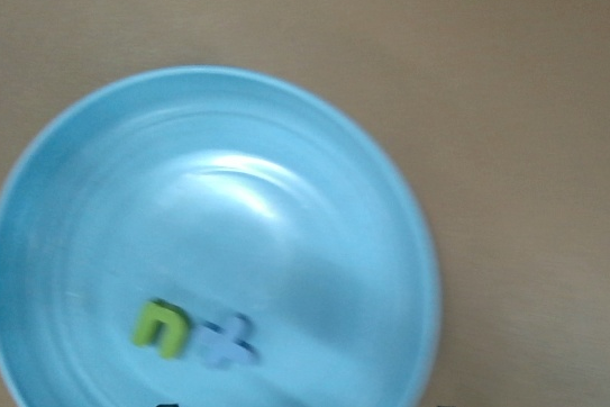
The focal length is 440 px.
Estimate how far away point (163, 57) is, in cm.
20.3
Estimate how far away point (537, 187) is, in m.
0.203
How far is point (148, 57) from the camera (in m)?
0.203
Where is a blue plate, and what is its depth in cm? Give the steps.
Position in the image: (208, 245)
Endpoints: (7, 180), (418, 397)
Size in the image = sqrt((418 - 7)^2 + (397 - 180)^2) = 465 px
Actual size: about 20.0 cm
Depth = focal length * actual size / size in the image = 440 * 20.0 / 465 = 18.9 cm
